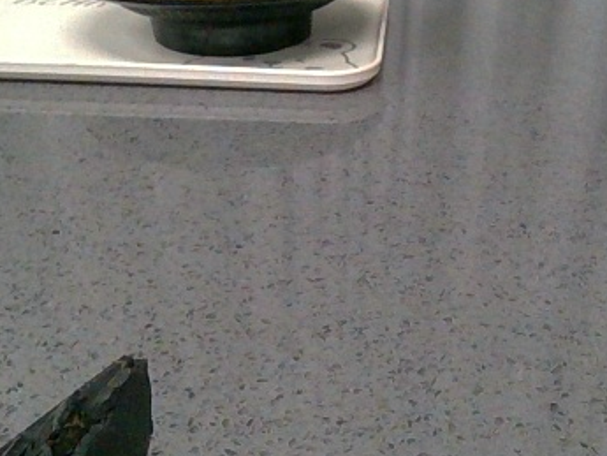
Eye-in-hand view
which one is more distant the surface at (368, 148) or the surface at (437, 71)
the surface at (437, 71)

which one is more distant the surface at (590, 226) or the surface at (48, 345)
the surface at (590, 226)

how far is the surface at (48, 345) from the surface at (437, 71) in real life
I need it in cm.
31.1cm

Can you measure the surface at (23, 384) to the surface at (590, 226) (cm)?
21.6cm

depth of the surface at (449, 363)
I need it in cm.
21.2cm

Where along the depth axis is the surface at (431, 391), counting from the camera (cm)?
20.2cm

